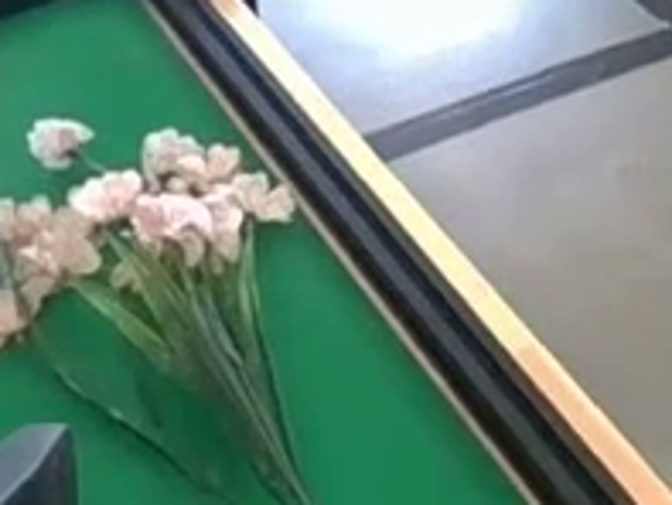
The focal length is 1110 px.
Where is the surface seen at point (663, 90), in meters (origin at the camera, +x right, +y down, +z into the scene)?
(0.540, -0.267, 1.854)

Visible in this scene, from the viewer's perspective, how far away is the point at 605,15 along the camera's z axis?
6.593 ft

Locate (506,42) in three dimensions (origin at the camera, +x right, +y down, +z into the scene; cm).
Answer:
(29.7, -36.7, 196.7)

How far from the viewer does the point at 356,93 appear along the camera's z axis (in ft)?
6.19

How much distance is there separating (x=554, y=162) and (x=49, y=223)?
135.1 centimetres

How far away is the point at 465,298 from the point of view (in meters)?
0.44

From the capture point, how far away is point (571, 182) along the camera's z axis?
1.71 m

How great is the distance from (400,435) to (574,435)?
63 mm

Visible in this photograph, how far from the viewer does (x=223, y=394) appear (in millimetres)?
405

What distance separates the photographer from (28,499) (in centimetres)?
8.7

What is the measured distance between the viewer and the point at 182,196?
0.46 meters

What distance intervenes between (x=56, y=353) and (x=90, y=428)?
0.04 metres

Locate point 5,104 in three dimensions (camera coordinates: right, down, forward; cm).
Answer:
(-16.6, -7.4, 55.5)

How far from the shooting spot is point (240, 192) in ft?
1.58

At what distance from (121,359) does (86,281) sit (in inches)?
1.70

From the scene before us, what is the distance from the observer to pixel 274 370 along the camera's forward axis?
42.8 cm

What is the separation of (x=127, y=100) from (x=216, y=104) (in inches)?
1.78
